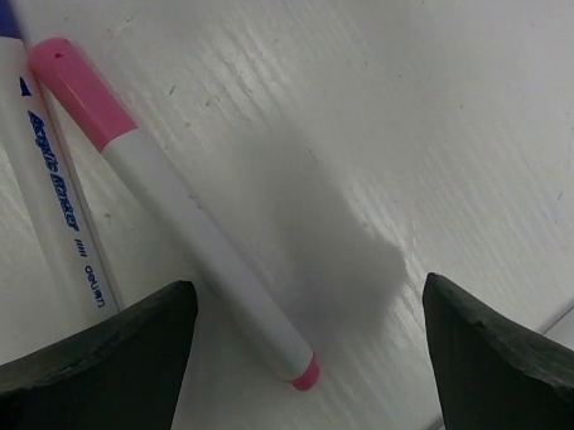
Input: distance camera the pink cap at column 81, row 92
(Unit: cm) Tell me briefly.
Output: The camera is separated from the pink cap at column 81, row 92 by 13.7 centimetres.
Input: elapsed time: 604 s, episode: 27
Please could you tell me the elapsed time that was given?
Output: The elapsed time given is 604 s.
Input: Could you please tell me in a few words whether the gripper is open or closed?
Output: The gripper is open.
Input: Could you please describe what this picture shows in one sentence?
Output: Two dark gripper fingers reach in over a pale surface on which white markers are lying, one with pink ends and another with blue printing.
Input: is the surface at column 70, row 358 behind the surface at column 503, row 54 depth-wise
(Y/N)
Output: N.
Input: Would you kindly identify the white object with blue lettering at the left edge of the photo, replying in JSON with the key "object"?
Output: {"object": "marker"}
